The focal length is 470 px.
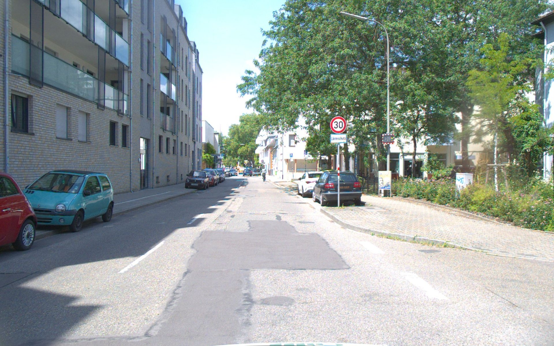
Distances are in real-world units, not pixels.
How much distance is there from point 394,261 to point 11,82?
42.6 ft

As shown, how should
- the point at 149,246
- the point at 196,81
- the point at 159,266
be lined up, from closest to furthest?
the point at 159,266, the point at 149,246, the point at 196,81

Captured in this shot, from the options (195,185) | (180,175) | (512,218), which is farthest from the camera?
(180,175)

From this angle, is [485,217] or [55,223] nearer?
[55,223]

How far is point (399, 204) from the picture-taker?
59.7 feet

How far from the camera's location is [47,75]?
1716 cm

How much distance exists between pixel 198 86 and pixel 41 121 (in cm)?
4435

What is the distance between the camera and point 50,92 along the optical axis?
17084mm

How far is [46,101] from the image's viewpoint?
1684 cm

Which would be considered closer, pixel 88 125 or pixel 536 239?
pixel 536 239

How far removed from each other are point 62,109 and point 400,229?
1415 cm

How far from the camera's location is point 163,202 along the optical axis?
22.8 m

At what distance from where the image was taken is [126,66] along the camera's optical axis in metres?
26.9

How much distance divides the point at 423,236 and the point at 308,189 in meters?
15.7

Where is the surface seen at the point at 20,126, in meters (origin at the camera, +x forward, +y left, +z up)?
(15.78, 8.83, 1.43)

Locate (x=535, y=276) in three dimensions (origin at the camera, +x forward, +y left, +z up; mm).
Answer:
(6841, -3726, -1497)

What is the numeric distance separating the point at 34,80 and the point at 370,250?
13176 millimetres

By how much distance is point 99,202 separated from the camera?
12975 millimetres

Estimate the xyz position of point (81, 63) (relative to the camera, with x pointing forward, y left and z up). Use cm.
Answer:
(2495, 1073, 548)

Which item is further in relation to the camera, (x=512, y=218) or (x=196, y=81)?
(x=196, y=81)

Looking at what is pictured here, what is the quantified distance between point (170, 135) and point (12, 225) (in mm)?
31108

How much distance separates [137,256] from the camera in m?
8.42

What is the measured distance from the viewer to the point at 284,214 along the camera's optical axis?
51.6ft
